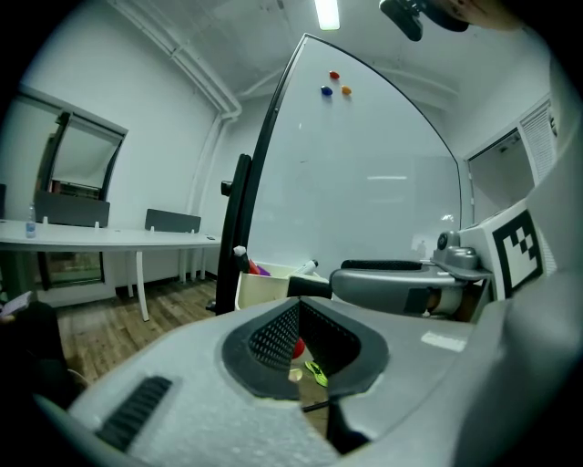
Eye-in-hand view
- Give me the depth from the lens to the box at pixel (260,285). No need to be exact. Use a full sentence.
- Seen from the camera, the box at pixel (260,285) lies at a depth of 17 centimetres.
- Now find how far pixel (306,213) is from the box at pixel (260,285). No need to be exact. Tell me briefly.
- The box at pixel (260,285) and pixel (306,213) are 14 centimetres apart.
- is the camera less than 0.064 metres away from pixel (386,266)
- no
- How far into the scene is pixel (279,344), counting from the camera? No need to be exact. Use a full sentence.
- Seen from the camera, pixel (279,344) lies at a depth of 7 centimetres.
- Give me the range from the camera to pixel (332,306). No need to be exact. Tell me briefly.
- From the lens, pixel (332,306) is about 9 centimetres away.
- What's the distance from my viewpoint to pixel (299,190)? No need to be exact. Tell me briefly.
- In camera coordinates, pixel (299,190) has a depth of 23 centimetres.
